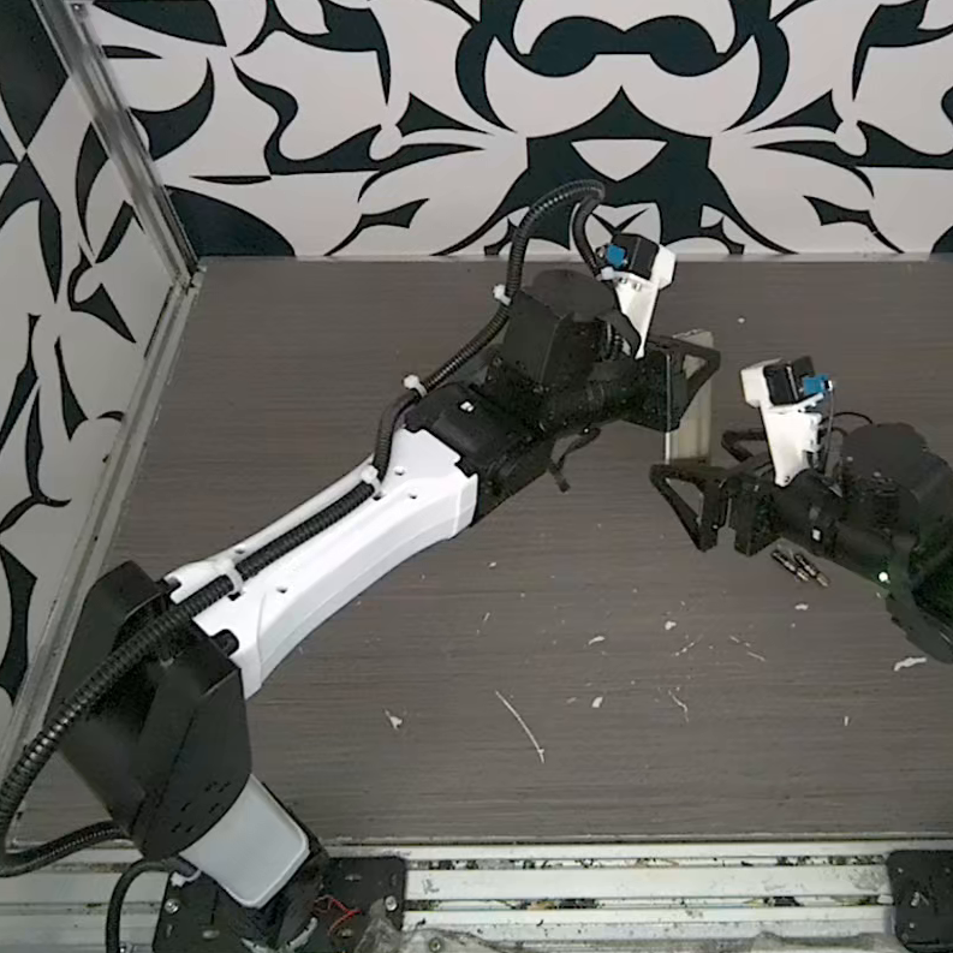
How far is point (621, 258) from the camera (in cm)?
68.4
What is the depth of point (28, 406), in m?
0.943
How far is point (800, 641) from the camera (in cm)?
91.2
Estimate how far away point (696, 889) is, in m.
0.769
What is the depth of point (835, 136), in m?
1.132
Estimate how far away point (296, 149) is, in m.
1.133
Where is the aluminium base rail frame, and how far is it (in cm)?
(773, 913), 74.8 cm
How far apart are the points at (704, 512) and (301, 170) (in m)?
0.742
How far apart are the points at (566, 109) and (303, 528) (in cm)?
73.0
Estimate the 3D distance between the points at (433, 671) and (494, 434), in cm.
41.2
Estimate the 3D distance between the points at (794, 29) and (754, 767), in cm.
76.8
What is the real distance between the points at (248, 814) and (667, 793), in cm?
39.5
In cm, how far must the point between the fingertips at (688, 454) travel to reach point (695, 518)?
7.5
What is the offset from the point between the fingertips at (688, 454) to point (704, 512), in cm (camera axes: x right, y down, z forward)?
0.1, 3.3, -9.3
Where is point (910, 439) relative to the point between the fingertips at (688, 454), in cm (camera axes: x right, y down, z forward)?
12.6, -2.9, -17.1
